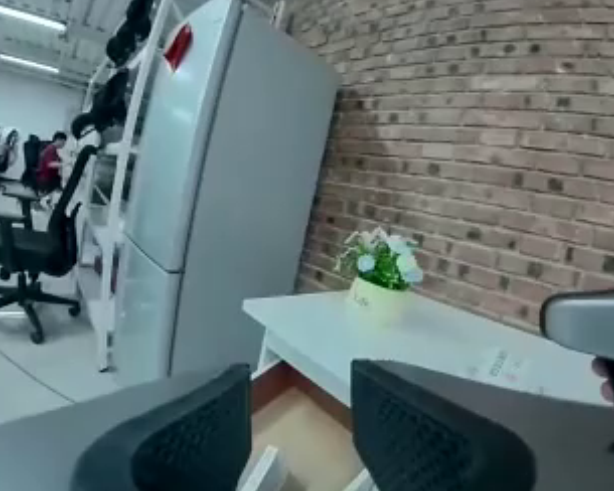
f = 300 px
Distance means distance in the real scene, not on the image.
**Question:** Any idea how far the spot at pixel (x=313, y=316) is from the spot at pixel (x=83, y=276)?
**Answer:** about 186.5 cm

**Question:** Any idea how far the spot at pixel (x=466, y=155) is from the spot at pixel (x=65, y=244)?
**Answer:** about 182.2 cm

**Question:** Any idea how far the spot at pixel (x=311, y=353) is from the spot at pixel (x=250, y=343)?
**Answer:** about 74.1 cm

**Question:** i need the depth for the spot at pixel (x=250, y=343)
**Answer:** about 111.8 cm

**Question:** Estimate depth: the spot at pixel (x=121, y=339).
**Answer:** about 109.3 cm

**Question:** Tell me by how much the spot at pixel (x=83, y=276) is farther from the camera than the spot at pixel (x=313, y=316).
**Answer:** about 113.4 cm

